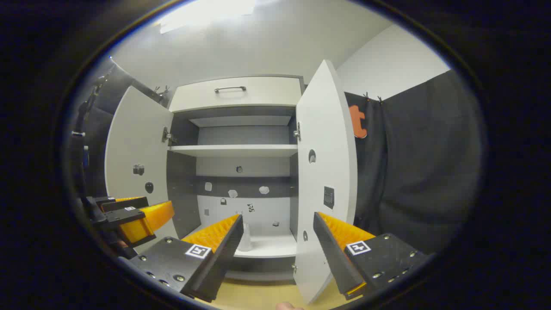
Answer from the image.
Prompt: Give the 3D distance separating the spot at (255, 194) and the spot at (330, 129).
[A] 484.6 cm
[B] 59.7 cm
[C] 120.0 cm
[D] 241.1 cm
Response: [B] 59.7 cm

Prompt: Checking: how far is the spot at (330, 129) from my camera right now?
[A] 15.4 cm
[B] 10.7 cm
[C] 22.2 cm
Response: [C] 22.2 cm

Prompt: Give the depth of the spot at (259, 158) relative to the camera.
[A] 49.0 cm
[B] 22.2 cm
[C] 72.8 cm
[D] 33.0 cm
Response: [C] 72.8 cm

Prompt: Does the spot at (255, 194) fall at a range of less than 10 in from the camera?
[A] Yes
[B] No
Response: [B] No

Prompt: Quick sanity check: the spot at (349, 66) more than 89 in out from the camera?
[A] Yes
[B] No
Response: [B] No

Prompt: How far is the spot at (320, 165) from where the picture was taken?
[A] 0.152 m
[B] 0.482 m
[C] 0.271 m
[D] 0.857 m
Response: [C] 0.271 m

